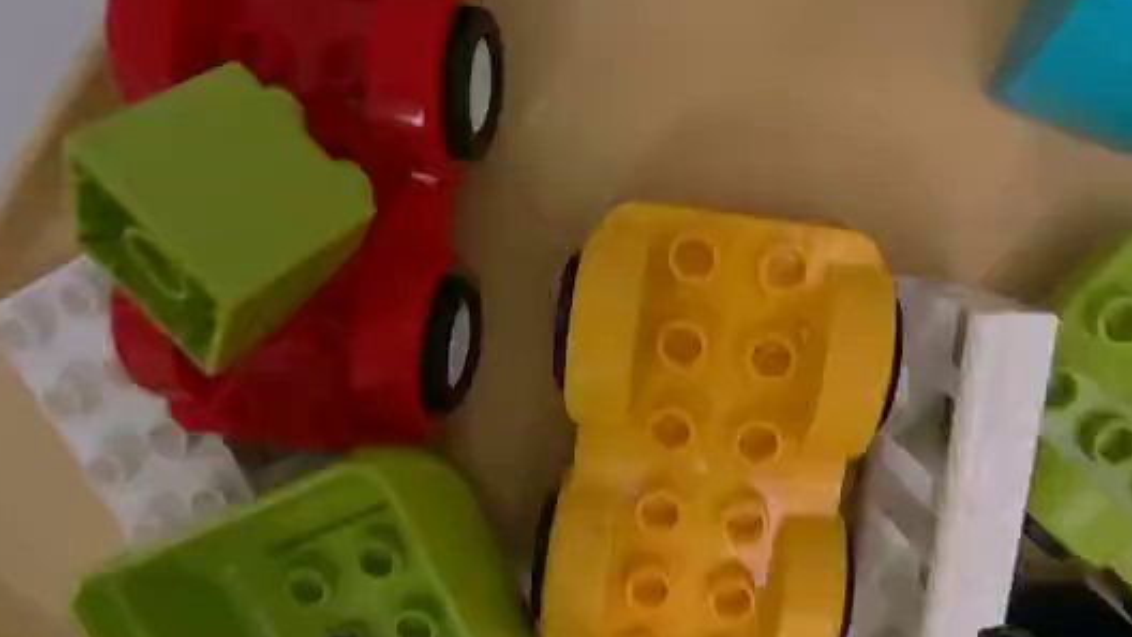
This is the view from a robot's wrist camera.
width (the light-green studded plastic brick @ column 215, row 211): 39 mm
farther from viewpoint the tan tray vs the light-green studded plastic brick @ column 215, row 211: the tan tray
